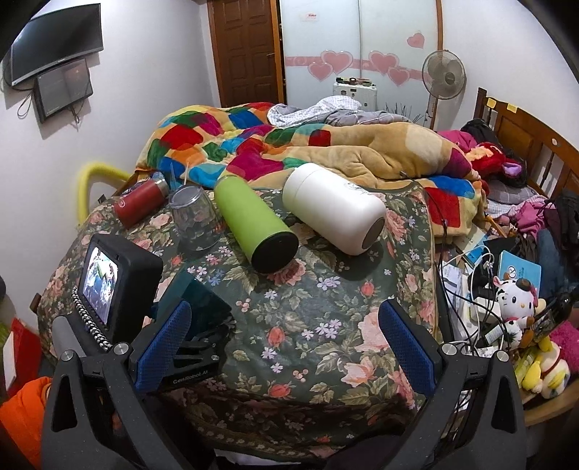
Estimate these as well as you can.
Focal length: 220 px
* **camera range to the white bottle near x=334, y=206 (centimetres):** 25.4
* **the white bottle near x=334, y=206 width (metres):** 0.077
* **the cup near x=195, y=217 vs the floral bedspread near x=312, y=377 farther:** cup
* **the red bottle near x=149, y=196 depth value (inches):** 15.1
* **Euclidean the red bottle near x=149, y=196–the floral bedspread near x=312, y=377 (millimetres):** 415
